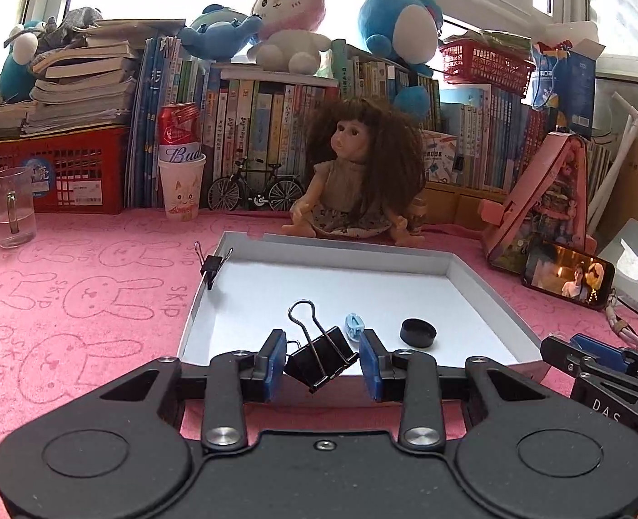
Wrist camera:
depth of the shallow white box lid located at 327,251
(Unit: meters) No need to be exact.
Maybe 0.41 meters.

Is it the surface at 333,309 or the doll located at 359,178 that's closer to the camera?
It's the surface at 333,309.

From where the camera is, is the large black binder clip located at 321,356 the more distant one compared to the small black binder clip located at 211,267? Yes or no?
No

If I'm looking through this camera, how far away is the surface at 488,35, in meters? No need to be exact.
0.48 meters.

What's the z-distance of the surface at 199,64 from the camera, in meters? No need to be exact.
Looks like 0.49 meters.

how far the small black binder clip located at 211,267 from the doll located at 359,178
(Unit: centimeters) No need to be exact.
Approximately 29 centimeters.

